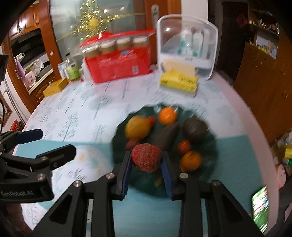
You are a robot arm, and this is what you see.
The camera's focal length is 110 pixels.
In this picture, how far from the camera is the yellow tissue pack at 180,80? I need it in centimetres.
34.3

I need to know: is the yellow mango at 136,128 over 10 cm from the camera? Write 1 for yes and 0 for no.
1

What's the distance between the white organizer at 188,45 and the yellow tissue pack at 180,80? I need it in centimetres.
21.2

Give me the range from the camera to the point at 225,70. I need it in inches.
81.4

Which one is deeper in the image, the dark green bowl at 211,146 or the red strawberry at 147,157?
dark green bowl

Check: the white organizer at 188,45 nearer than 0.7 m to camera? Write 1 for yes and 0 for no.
1

